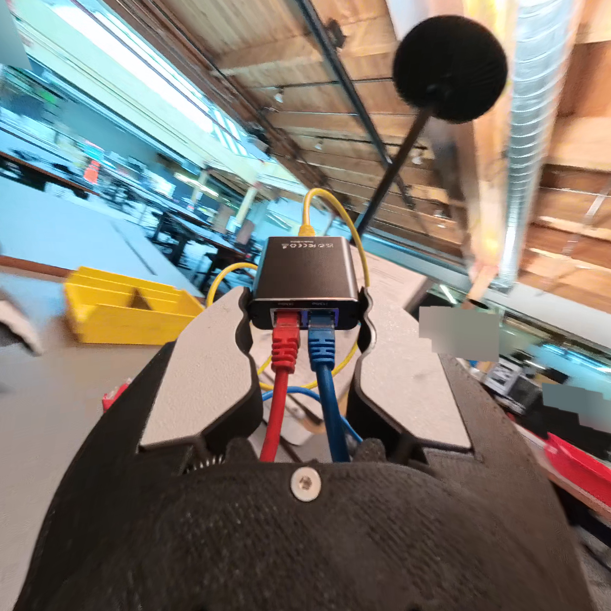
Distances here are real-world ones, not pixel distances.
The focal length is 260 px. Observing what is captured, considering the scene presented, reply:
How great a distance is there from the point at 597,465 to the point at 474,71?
1916 mm

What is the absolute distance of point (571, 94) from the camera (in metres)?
2.27

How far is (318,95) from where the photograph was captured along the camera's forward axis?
4043 millimetres

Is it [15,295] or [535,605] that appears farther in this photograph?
[15,295]

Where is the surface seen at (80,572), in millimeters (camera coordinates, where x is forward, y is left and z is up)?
(40, 35, -42)

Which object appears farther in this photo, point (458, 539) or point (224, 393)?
point (224, 393)

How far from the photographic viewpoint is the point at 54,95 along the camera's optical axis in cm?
446.5

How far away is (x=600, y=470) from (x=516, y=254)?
366.2 centimetres

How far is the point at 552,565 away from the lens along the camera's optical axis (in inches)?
1.71

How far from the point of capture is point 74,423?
0.39 m

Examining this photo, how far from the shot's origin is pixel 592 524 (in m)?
1.14

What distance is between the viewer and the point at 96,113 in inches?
191.02

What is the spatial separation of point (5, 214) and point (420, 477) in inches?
56.66

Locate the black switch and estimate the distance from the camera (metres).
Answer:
(305, 271), 0.130 metres

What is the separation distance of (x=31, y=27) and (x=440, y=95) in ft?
22.05

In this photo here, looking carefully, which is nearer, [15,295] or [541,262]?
[15,295]

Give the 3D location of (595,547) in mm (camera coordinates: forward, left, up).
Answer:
(2368, -2679, -2238)

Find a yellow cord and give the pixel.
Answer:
(307, 211)

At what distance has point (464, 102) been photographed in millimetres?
928

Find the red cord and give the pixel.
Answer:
[281, 373]
